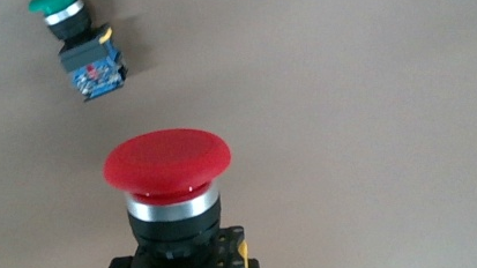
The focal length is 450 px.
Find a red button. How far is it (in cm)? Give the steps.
Pixel: (166, 168)
Edges: (104, 175), (230, 157)
Apparent size = √((230 − 104)² + (175 − 157)²) = 127 px
Physical size ≈ 3.9 cm
Depth = focal length × physical size ÷ apparent size = 450 × 3.9 ÷ 127 = 13.8 cm
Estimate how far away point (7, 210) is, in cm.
40.9
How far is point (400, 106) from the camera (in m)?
0.364
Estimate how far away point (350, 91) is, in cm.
35.8
